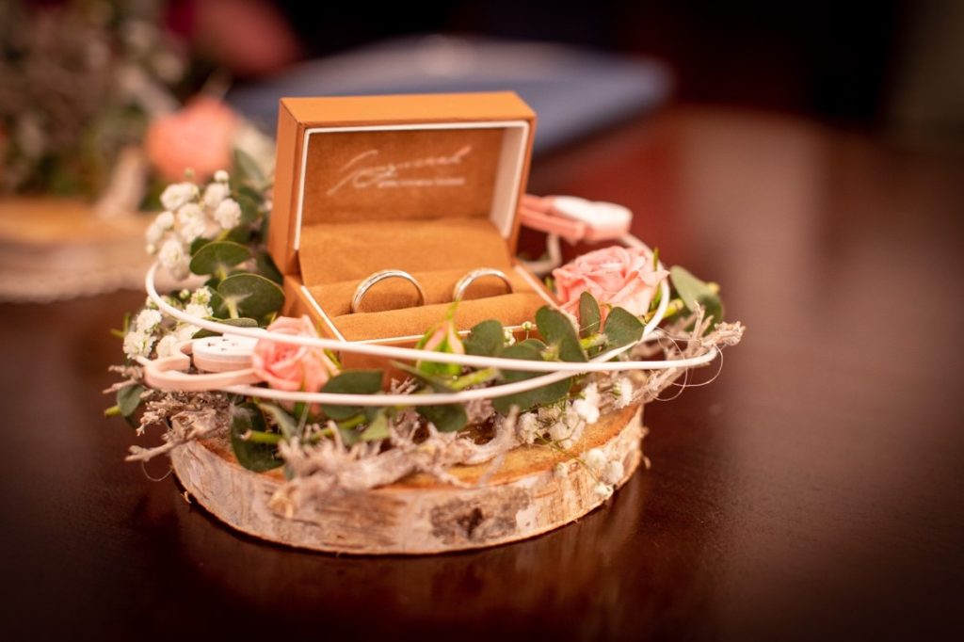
How far apart are the pair of wedding rings located at (417,285) and the white wire loop located at (427,355) in real space, point to point? Roughly is fine. Write numbers in words.
seven centimetres

What's the real length of the pair of wedding rings, longest dimension? Roughly is fine. Write numbers in words.
five centimetres

how long the white wire loop located at (427,355) in real life
Roughly is fine. Write numbers in words.
sixteen centimetres

